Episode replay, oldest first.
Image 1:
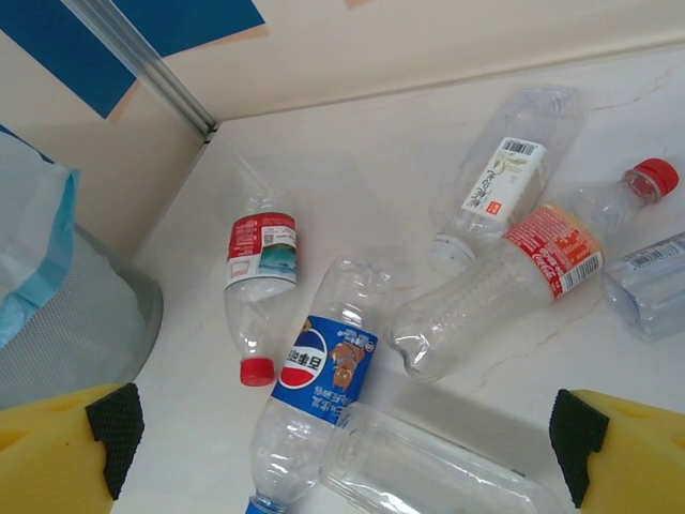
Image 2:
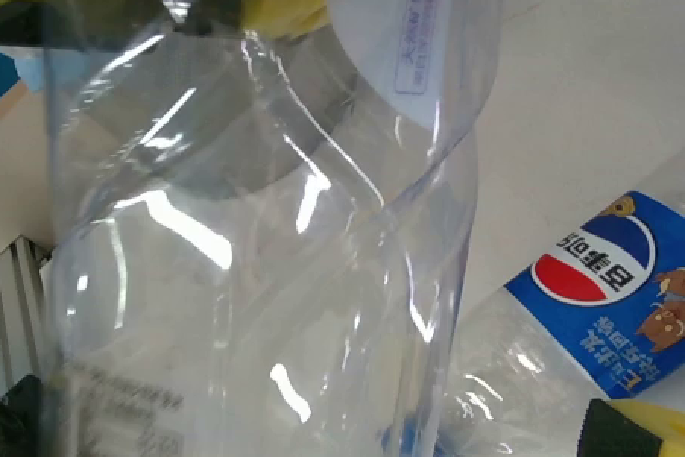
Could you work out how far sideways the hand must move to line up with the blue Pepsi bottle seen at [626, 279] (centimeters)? right: 14.4
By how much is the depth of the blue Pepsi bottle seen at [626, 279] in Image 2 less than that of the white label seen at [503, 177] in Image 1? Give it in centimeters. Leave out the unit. 10.0
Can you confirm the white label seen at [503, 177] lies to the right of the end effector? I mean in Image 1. Yes
